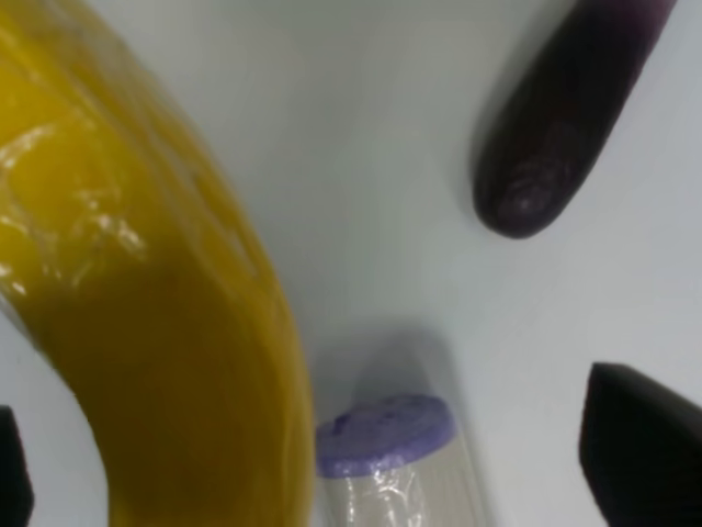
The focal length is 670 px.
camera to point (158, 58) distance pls about 29.6 centimeters
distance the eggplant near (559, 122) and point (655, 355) about 11.8 centimeters
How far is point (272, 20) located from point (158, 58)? about 5.2 centimeters
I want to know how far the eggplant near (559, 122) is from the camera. about 27.5 centimeters
